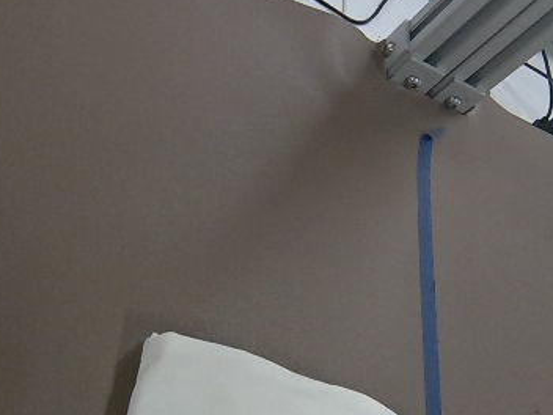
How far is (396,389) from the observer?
13.91 inches

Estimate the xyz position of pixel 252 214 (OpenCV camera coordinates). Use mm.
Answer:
(-12, 4, 357)

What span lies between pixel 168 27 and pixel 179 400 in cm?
19.7

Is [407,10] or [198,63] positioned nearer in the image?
[198,63]

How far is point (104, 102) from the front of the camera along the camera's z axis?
1.122 ft

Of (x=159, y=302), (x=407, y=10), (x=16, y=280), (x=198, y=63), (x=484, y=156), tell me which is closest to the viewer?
(x=16, y=280)

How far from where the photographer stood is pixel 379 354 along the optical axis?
1.174 ft

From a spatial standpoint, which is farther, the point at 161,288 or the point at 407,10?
the point at 407,10

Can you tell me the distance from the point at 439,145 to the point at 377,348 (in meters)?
0.156

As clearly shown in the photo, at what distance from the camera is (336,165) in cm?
40.4

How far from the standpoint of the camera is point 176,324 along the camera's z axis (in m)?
0.308

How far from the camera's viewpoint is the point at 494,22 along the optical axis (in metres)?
0.413

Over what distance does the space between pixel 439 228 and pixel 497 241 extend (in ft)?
0.154

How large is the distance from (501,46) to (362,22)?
0.822ft

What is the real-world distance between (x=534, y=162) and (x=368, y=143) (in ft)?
0.485

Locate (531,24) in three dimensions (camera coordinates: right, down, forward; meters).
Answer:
(0.141, -0.101, 0.412)

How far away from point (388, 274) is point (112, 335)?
0.159m

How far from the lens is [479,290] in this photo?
418 mm

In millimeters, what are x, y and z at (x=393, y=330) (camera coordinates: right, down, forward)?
(59, 63, 370)

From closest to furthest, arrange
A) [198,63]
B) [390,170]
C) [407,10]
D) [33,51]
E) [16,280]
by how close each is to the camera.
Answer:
1. [16,280]
2. [33,51]
3. [198,63]
4. [390,170]
5. [407,10]

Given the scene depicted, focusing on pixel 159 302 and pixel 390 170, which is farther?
pixel 390 170

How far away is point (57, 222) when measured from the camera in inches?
11.84

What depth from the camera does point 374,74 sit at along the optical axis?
456mm
